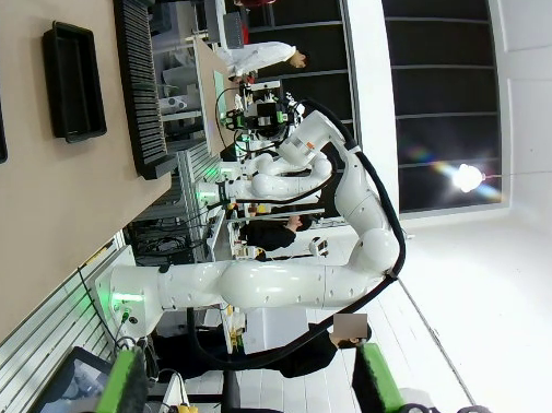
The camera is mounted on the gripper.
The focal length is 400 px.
> Is the surface at [481, 103] or is the surface at [296, 403] the farther one from the camera?
The surface at [481, 103].
> Is the surface at [505, 222] or is the surface at [98, 109] the farther one from the camera?
The surface at [505, 222].
> Is the surface at [269, 387] or is the surface at [530, 179] the farther one from the camera?
The surface at [530, 179].
> Quick one: depth of the surface at [457, 163] in m?
5.15 m.
> The surface at [98, 109] and the surface at [457, 163]: distance in m?
5.37 m.
> Measure the straight-line distance from the surface at [505, 222] to the surface at [530, 179]. Answer in m.
0.67 m.
